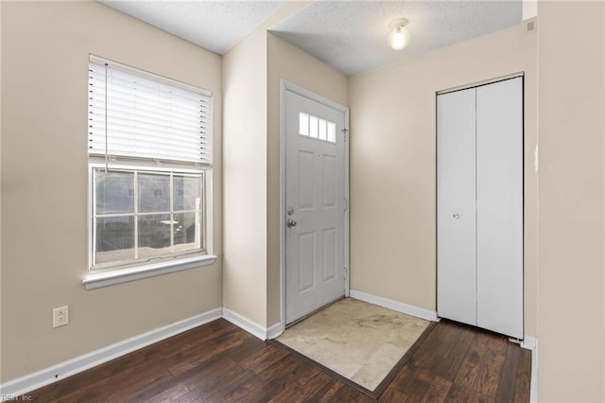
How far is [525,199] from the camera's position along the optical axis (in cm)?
215

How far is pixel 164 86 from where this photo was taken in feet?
7.64

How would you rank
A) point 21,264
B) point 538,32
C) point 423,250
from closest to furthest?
point 538,32 → point 21,264 → point 423,250

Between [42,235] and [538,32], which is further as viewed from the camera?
[42,235]

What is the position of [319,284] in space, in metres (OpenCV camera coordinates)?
(0.17, 0.85, 2.80)

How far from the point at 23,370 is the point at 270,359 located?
4.96 feet

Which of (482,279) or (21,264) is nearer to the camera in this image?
(21,264)

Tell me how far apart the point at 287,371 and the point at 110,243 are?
5.32 ft

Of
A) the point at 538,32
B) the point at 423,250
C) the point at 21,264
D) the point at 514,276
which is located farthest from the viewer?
the point at 423,250

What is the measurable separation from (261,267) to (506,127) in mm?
2334

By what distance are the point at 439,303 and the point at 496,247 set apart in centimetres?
73

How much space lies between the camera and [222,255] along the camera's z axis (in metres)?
2.71

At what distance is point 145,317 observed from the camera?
2166 millimetres

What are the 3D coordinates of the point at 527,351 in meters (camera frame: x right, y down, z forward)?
(1.69, 1.13, 2.04)

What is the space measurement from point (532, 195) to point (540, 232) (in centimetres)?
228

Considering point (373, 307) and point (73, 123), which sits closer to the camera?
point (73, 123)

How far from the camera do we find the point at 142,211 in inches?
88.2

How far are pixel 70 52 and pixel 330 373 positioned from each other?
278 cm

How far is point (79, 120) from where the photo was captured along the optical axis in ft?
6.18

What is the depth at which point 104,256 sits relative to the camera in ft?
6.72

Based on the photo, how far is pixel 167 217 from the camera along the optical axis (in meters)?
2.41

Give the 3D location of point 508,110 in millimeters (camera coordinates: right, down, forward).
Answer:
(1680, -745, 2221)

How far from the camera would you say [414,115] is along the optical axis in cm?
268
